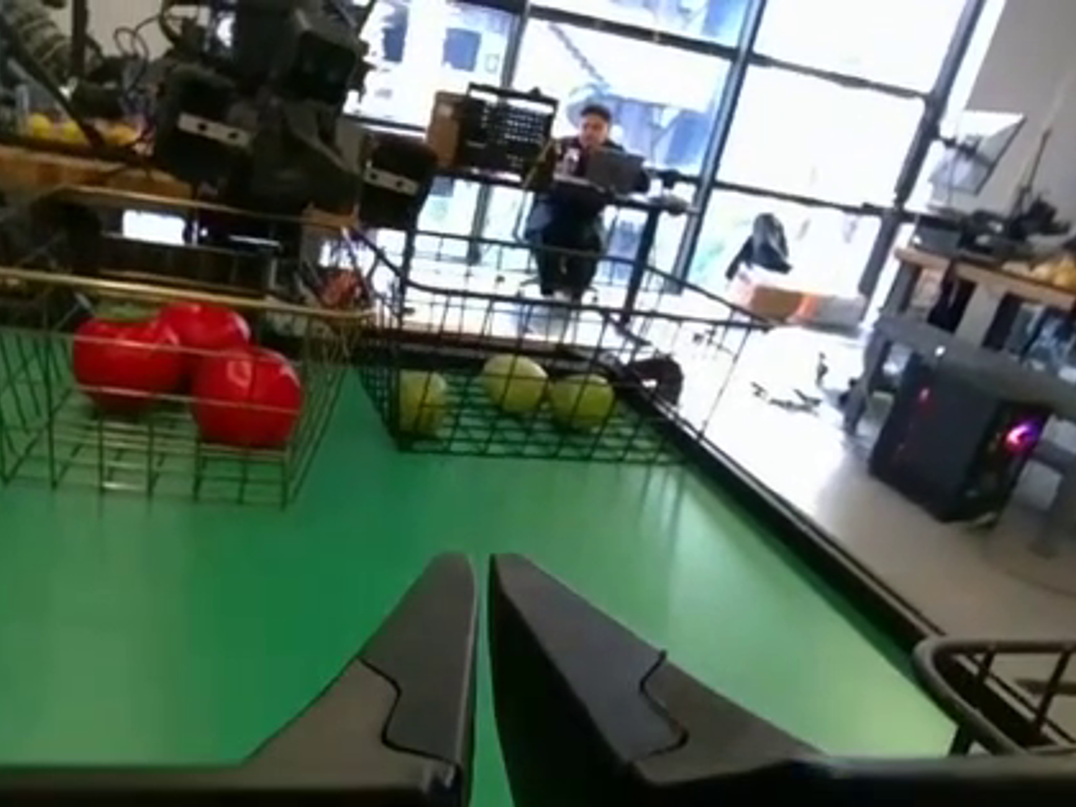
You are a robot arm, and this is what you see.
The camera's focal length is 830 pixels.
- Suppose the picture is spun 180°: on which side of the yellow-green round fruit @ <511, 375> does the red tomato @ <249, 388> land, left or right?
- Right
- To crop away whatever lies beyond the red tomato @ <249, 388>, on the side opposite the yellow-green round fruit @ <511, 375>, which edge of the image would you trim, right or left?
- Left
